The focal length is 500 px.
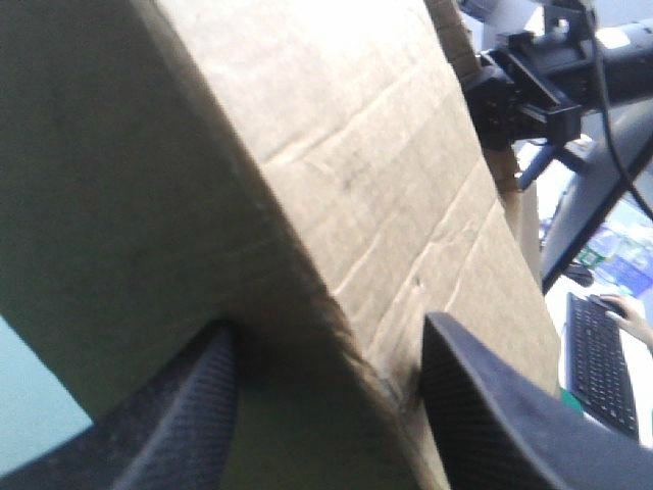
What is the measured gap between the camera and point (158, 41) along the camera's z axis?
9.1 centimetres

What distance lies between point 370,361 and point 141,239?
5.8cm

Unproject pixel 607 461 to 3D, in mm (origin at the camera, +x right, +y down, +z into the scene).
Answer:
(34, 29, 61)

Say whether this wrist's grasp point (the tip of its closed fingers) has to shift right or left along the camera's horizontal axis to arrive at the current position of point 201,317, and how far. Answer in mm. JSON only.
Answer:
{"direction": "left", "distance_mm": 30}

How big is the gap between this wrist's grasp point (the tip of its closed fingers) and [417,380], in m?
0.025

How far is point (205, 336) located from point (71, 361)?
0.198 feet

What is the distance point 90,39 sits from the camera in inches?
3.76

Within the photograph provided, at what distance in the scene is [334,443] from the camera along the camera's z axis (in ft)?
0.390

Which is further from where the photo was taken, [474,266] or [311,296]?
[474,266]

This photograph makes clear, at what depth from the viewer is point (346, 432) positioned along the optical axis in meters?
0.116

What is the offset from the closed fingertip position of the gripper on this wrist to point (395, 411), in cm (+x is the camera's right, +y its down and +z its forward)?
(1.5, 1.1, -0.7)

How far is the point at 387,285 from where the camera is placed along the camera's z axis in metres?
0.128

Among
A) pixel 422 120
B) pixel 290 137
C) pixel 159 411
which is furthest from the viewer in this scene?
pixel 422 120

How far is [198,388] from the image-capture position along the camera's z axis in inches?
3.56

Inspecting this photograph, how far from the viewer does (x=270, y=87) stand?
0.111 m

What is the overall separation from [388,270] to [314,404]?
3.8 cm

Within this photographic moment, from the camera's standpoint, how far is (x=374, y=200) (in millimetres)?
137

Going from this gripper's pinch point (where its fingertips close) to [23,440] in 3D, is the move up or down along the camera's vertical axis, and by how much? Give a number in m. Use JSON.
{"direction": "down", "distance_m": 0.134}

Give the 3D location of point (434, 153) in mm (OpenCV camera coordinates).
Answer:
(42, -25, 191)

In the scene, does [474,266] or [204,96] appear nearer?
[204,96]

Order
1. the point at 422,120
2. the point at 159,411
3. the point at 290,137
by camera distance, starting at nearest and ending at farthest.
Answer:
the point at 159,411 < the point at 290,137 < the point at 422,120

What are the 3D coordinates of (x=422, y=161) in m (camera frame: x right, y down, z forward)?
(0.036, -0.021, 0.179)

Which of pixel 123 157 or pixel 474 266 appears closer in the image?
pixel 123 157

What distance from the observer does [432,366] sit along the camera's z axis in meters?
0.109

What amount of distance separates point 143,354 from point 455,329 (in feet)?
0.258

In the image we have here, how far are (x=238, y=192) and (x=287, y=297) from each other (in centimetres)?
2.4

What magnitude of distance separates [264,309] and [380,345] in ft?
0.093
